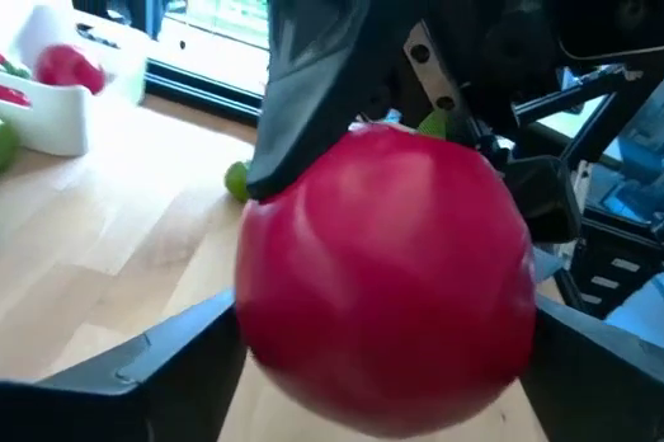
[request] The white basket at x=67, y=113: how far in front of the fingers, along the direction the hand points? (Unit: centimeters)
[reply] Around 31.2 centimeters.
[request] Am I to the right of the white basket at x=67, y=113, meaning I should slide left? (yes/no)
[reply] Yes.
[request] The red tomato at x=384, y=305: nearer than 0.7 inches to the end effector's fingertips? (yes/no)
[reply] No.
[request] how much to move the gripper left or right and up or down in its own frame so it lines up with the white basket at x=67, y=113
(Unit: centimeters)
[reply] 27.6 centimeters to the left and 2.9 centimeters up.
